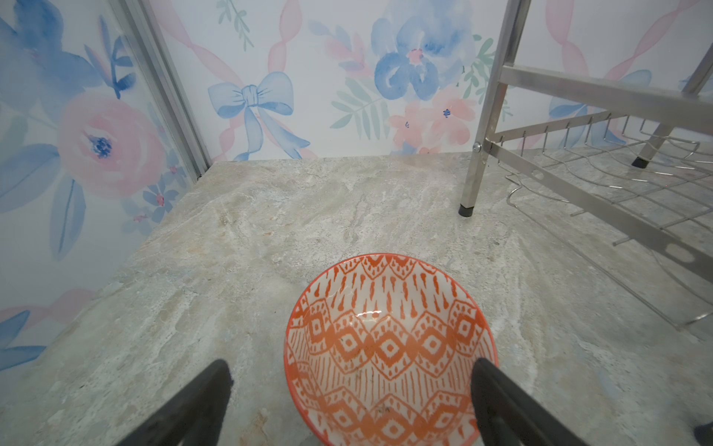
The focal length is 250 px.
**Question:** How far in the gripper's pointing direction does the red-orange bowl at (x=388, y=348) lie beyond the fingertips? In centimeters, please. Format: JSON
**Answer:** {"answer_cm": 6.3}

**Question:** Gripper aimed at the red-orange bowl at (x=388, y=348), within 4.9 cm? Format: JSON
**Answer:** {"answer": false}

